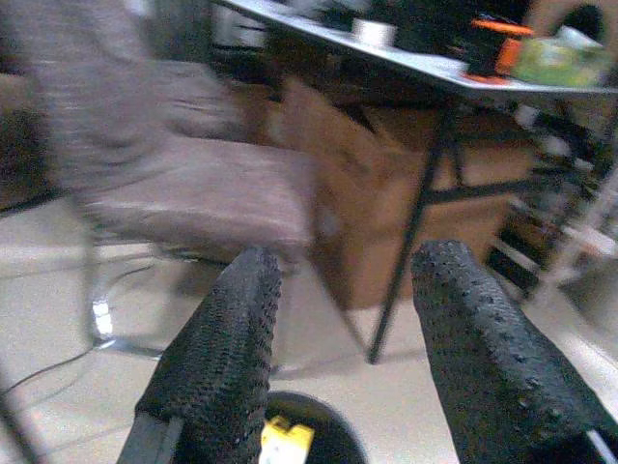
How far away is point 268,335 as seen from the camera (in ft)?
0.282

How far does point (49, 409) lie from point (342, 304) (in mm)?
712

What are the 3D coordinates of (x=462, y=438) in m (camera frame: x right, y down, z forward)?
(0.027, 0.038, 0.072)

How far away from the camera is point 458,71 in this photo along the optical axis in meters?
0.689

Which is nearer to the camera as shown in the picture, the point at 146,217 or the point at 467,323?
the point at 467,323

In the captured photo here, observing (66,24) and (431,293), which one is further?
(66,24)

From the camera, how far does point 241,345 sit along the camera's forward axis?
0.214 ft

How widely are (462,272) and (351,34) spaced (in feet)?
3.245

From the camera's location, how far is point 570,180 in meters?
0.936

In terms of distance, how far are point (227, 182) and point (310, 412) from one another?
0.459 meters

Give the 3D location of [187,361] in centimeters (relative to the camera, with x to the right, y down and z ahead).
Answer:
(-2.0, 2.0, 6.3)

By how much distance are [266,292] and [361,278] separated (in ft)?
3.196

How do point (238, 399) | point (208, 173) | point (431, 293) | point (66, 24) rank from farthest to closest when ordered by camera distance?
1. point (208, 173)
2. point (66, 24)
3. point (431, 293)
4. point (238, 399)

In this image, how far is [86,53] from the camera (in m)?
0.657

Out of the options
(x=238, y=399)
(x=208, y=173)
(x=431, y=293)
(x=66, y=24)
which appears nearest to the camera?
(x=238, y=399)

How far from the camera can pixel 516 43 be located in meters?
0.597

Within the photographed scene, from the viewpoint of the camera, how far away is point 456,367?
7.4 centimetres

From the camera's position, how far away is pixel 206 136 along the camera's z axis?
104.9 centimetres

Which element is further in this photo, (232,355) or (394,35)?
(394,35)

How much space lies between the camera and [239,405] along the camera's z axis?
0.210ft

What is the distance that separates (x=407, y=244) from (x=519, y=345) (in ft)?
2.481

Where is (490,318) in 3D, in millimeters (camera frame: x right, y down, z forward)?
(30, 15, 68)

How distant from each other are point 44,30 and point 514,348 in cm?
73.6
